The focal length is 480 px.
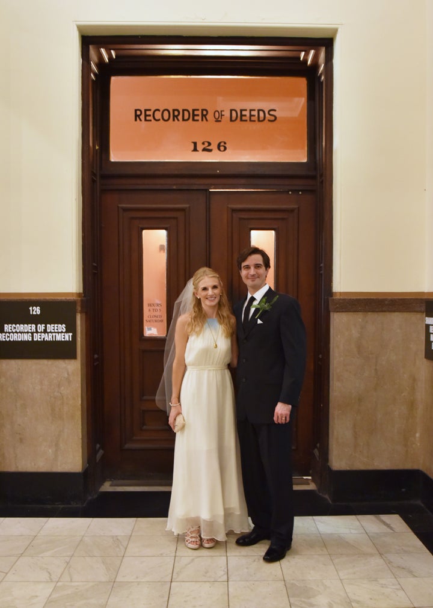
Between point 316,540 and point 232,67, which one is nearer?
point 316,540

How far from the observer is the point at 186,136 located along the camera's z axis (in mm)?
4055

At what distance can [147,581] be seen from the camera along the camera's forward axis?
2662mm

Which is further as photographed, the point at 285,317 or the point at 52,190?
the point at 52,190

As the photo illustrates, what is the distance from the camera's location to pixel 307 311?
404 cm

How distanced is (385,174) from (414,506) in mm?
2517

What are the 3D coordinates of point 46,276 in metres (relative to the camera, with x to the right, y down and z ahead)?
(-1.28, -0.21, 3.61)

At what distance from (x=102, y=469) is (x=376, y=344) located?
2477 mm

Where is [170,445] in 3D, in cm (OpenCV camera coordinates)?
(-39, 121, 409)

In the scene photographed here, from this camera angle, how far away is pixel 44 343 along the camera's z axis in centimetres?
362

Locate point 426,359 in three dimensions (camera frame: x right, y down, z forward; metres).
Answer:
(1.58, 0.42, 3.62)

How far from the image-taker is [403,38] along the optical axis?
11.7 feet

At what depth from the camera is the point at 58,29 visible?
11.6 feet

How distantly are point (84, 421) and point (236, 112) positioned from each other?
281cm

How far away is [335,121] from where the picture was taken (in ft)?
12.1

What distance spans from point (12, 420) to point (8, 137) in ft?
6.96

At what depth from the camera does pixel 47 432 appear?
143 inches

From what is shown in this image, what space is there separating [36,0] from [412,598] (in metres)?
4.56

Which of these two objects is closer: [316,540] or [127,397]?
[316,540]

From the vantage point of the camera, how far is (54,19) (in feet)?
11.6

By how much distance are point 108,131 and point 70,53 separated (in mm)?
651
